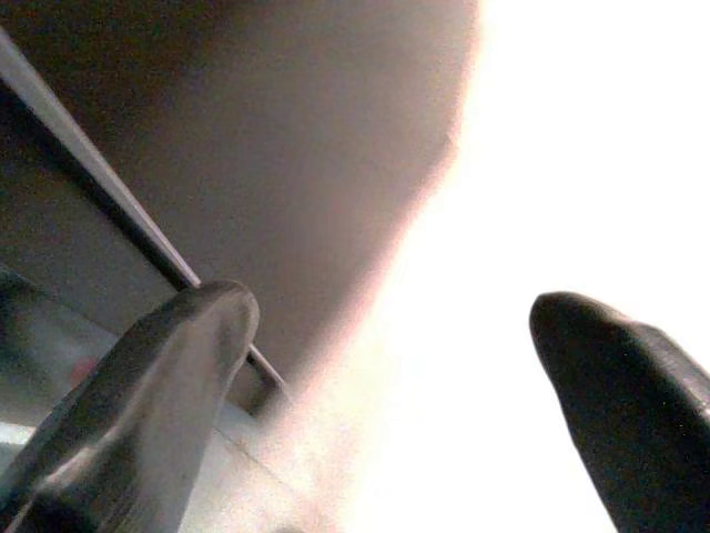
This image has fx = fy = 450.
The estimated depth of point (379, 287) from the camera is 78.6 centimeters.
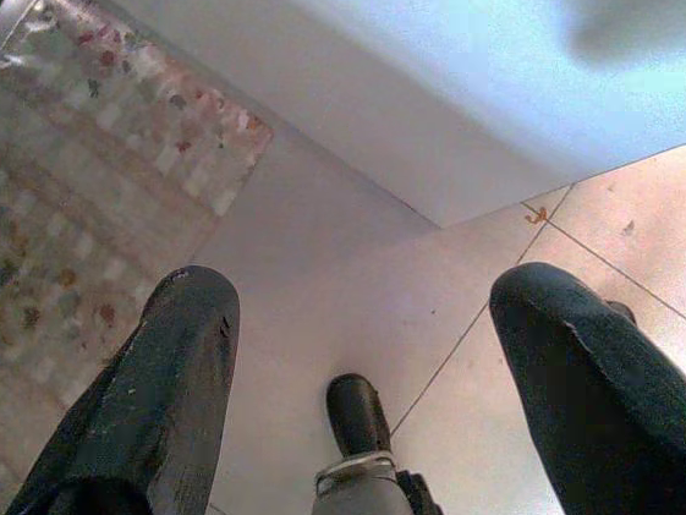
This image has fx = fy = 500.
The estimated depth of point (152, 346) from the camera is 7.1 centimeters.
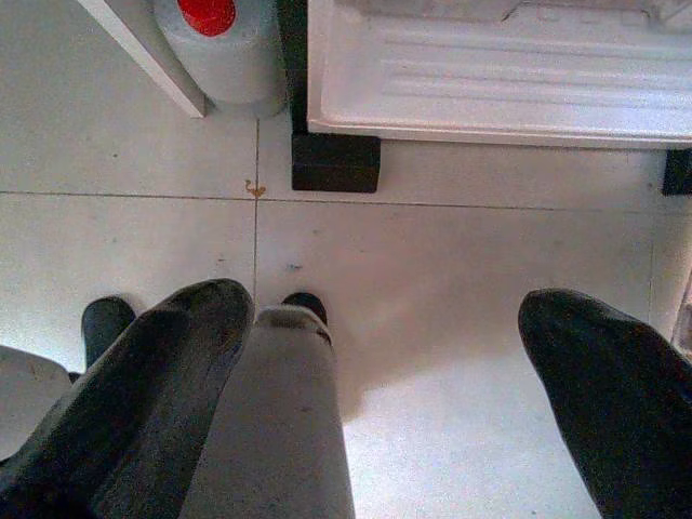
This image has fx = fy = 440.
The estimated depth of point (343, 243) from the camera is 63.3 centimeters.
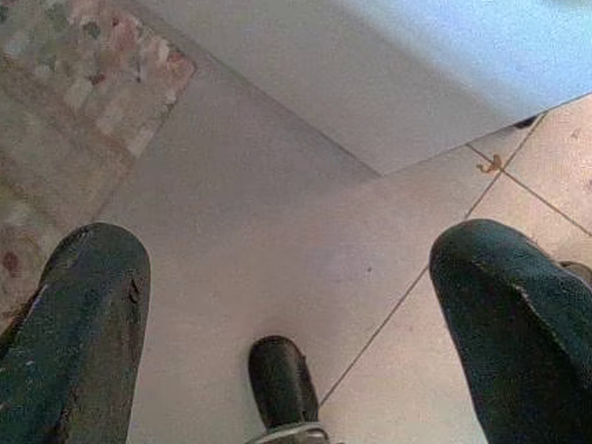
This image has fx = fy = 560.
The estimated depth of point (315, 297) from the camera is 65.4 centimeters.
